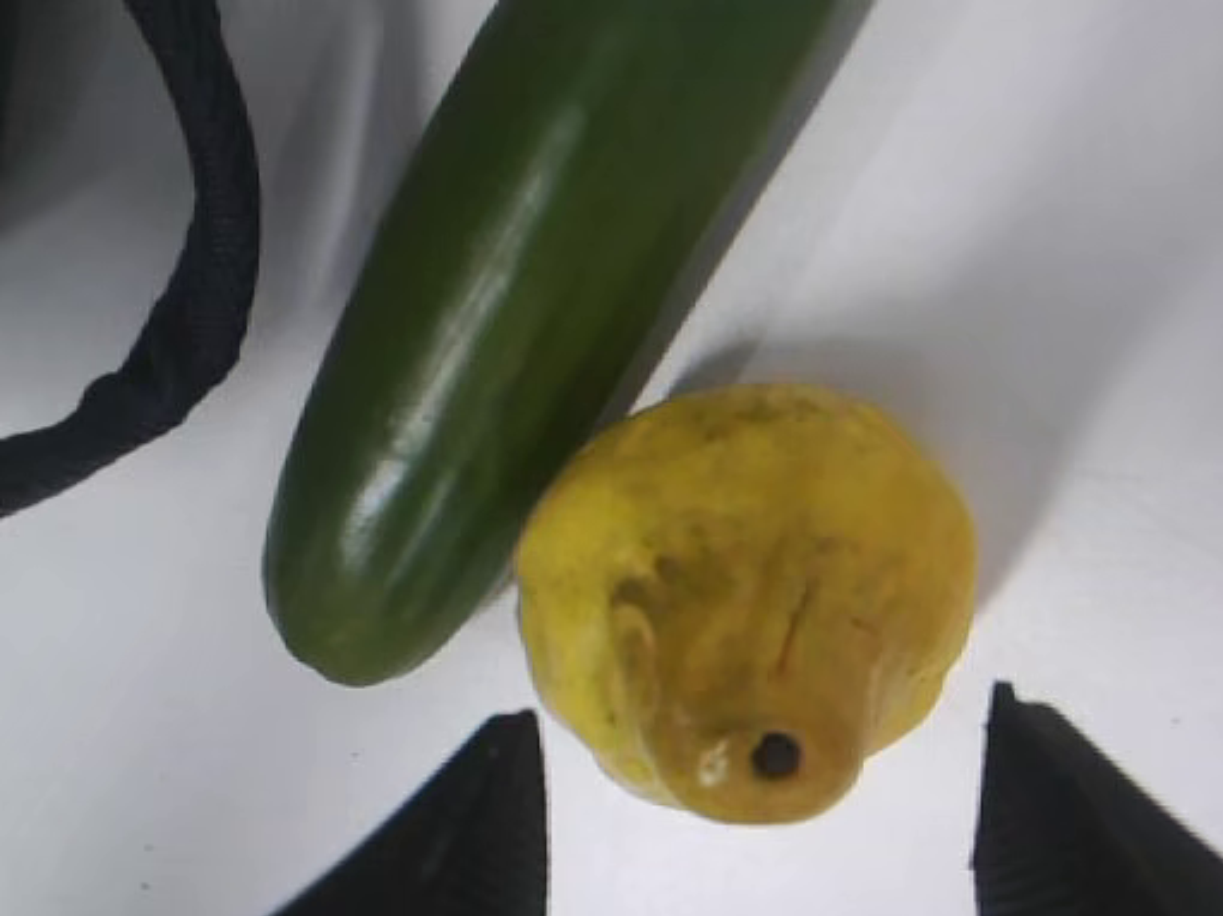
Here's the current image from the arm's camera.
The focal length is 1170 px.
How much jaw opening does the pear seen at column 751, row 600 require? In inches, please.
2.6 in.
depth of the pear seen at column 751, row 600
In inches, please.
5.8 in.
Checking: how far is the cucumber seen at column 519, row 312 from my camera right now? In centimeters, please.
18.5 cm.
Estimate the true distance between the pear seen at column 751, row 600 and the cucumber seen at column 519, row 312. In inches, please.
2.7 in.
